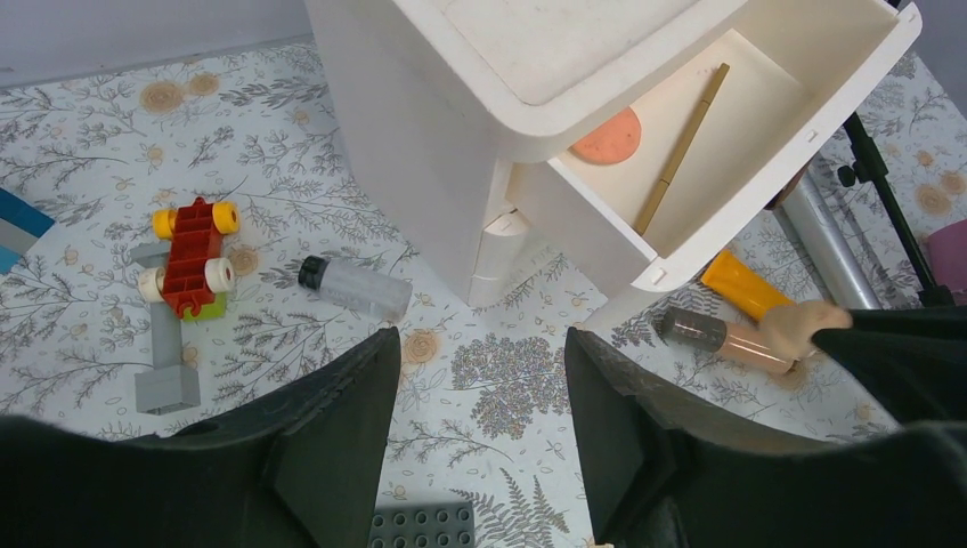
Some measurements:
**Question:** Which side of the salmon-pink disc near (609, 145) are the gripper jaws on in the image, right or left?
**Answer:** left

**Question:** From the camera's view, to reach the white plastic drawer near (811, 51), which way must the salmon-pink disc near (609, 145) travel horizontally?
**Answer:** right

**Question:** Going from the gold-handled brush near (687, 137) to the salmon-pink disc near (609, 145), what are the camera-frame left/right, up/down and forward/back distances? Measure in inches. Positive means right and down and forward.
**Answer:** (-2.1, 0.3, -0.4)

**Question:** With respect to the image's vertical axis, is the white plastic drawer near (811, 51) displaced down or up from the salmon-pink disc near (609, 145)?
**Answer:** up

